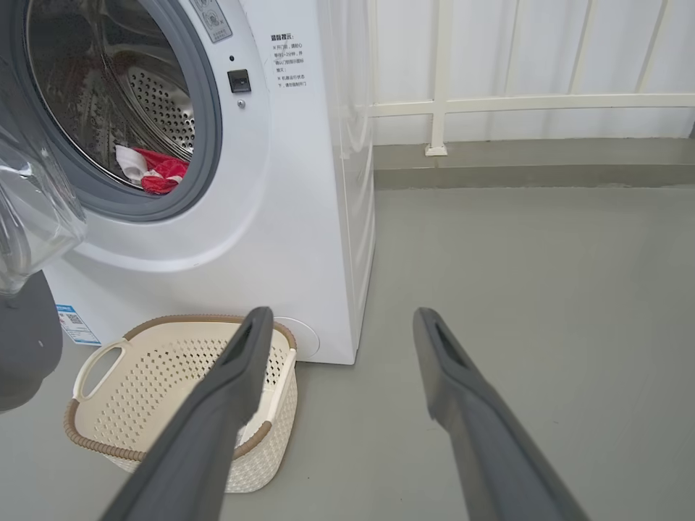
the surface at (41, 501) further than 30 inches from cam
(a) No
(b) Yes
a
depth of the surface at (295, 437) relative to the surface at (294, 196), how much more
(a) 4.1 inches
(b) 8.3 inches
a
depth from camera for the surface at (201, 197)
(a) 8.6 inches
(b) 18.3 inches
b
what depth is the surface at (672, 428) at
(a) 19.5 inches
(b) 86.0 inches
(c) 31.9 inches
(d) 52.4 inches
a
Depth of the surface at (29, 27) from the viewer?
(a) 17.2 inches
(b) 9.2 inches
a
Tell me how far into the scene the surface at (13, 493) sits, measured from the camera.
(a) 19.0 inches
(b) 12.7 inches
a
